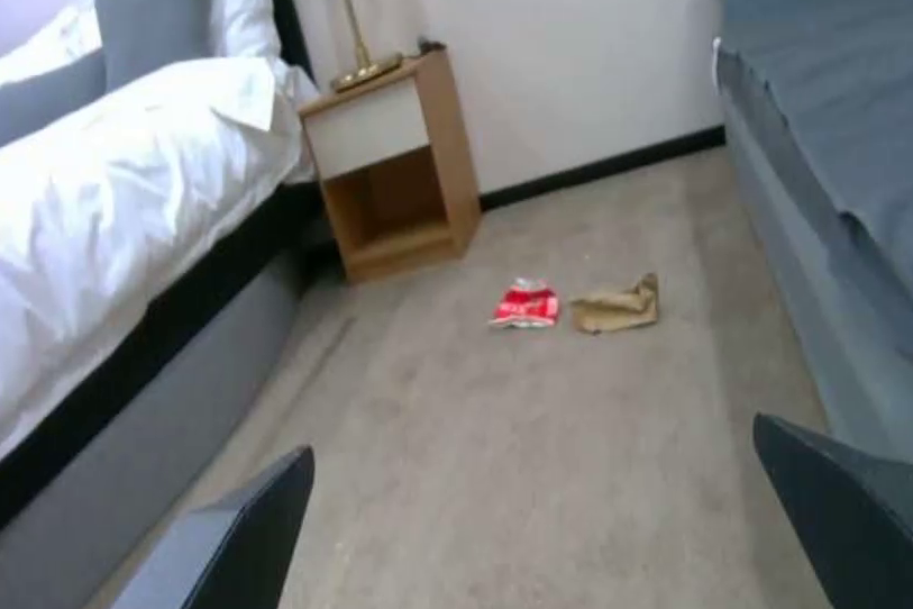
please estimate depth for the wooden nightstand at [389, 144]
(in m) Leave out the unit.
1.614
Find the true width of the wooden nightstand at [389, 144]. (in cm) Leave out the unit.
47.4
